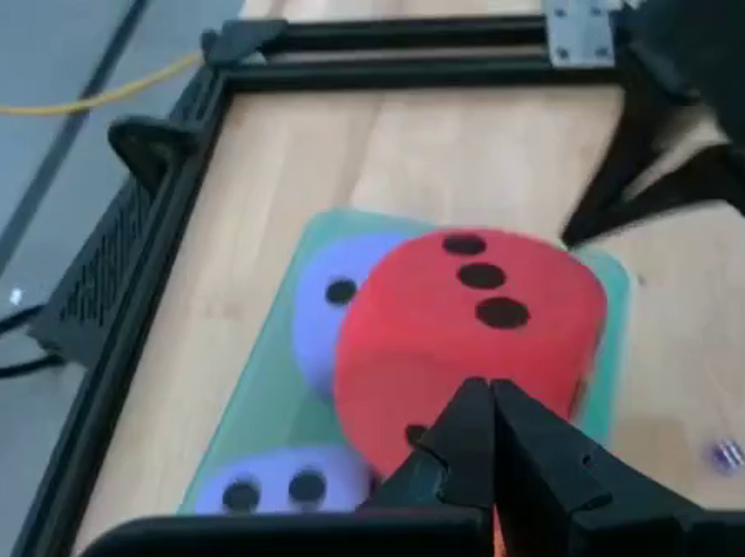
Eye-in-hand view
Q: Tell me how much farther the gripper must advance to line up with the red die at <468, 332>.
(A) 0.056 meters (B) 0.082 meters
A: (A) 0.056 meters
Q: aligned with the red die at <468, 332> within 0.02 meters?
(A) No (B) Yes
A: (B) Yes
